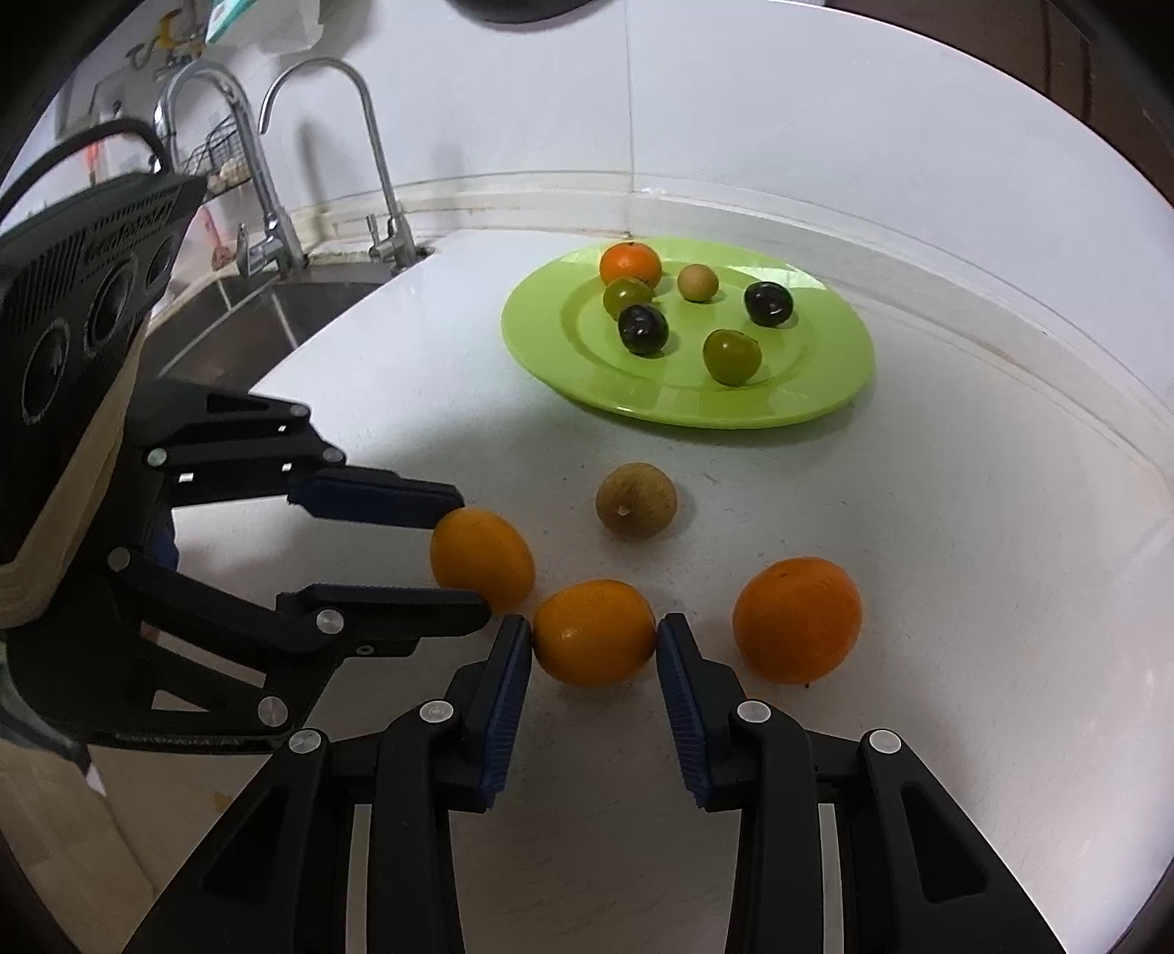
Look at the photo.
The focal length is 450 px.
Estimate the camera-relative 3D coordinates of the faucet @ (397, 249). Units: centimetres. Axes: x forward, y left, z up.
[38.0, 20.1, 26.0]
